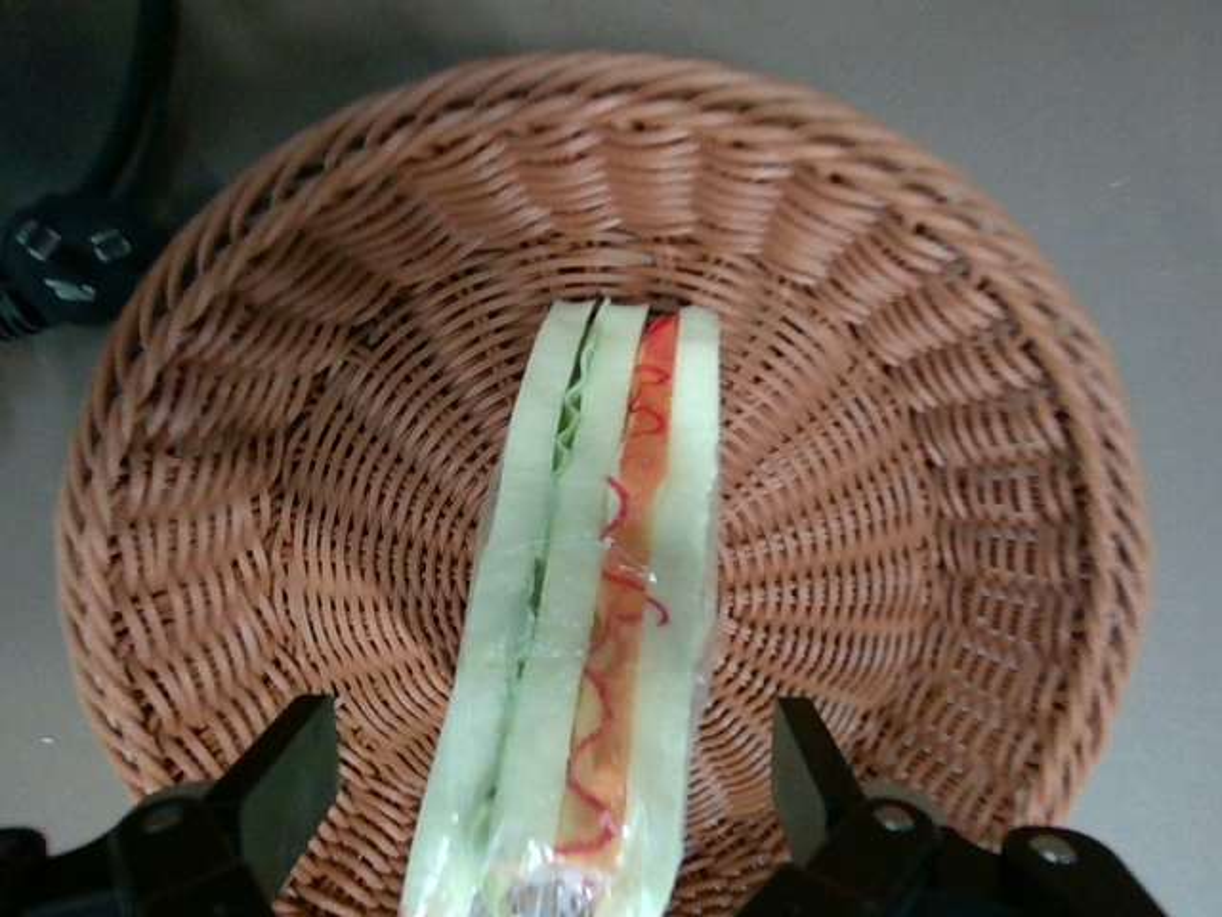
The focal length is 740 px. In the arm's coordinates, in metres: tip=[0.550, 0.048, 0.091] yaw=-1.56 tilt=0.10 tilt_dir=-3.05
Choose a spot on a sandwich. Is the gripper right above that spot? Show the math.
Sandwich: pixel (602, 631)
Spot straight below the gripper: (561, 705)
Offset right in the image ≈ 0.010 m
Offset up in the image ≈ 0.020 m
Image right, in the arm's axes = (cos(yaw), sin(yaw)) = (cos(-1.56), sin(-1.56)) = (0.011, -1.000)
Image up, in the arm's axes = (-sin(yaw), cos(yaw)) = (1.000, 0.011)
Move = offset right × image right + offset up × image up = 0.010 × (0.011, -1.000) + 0.020 × (1.000, 0.011) = (0.020, -0.010) m
New position = tip + move = (0.550, 0.048) + (0.020, -0.010) = (0.570, 0.038) m
Length of the move = √(0.020² + (-0.010)²) = 0.022 m
Lined up (within 0.02 m)? 0.022 ≥ 0.02, so no
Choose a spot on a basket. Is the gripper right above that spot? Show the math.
Basket: pixel (917, 383)
Spot straight below the gripper: (561, 705)
Offset right in the image ≈ 0.104 m
Offset up in the image ≈ 0.059 m
Image right, in the arm's axes = (cos(yaw), sin(yaw)) = (cos(-1.56), sin(-1.56)) = (0.011, -1.000)
Image up, in the arm's axes = (-sin(yaw), cos(yaw)) = (1.000, 0.011)
Move = offset right × image right + offset up × image up = 0.104 × (0.011, -1.000) + 0.059 × (1.000, 0.011) = (0.060, -0.103) m
New position = tip + move = (0.550, 0.048) + (0.060, -0.103) = (0.610, -0.055) m
Length of the move = √(0.060² + (-0.103)²) = 0.119 m
Lined up (within 0.02 m)? 0.119 ≥ 0.02, so no
